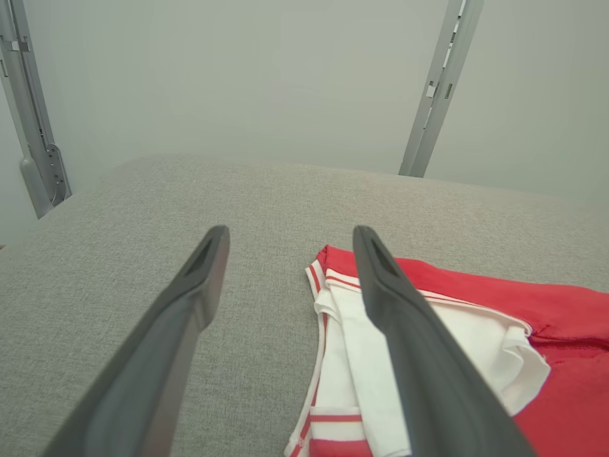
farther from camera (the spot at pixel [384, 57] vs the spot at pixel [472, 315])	The spot at pixel [384, 57].
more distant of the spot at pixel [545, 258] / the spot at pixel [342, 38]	The spot at pixel [342, 38].
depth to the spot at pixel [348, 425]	0.187 m.
